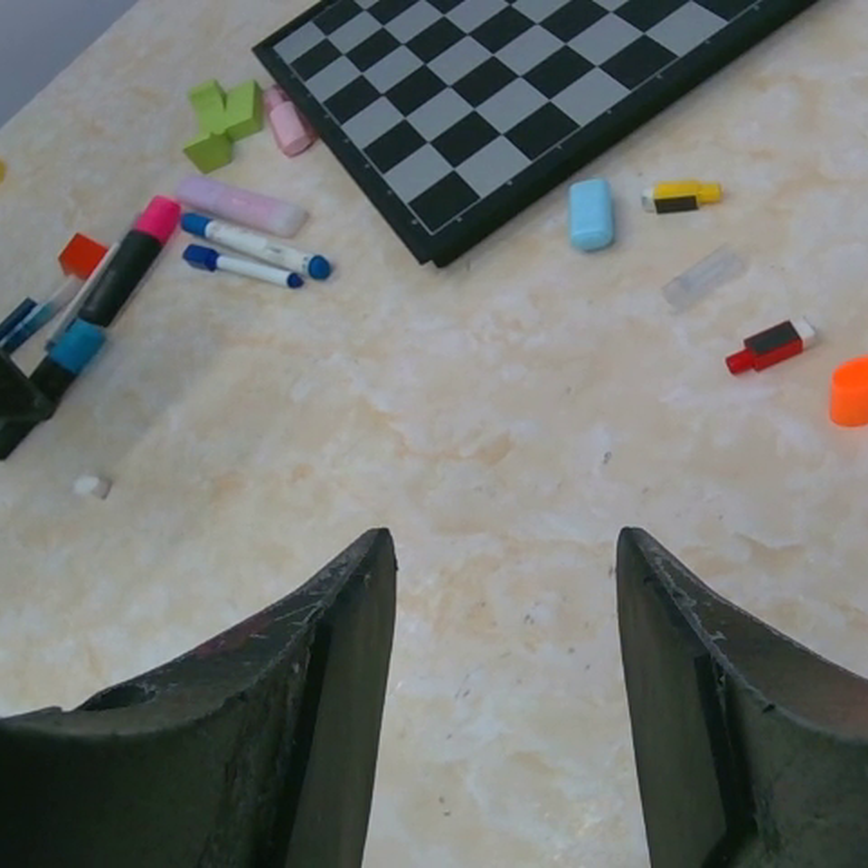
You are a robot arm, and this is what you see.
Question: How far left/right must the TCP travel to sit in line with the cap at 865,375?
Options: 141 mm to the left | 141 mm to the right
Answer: 141 mm to the right

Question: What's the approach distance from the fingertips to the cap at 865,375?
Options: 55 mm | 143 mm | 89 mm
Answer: 143 mm

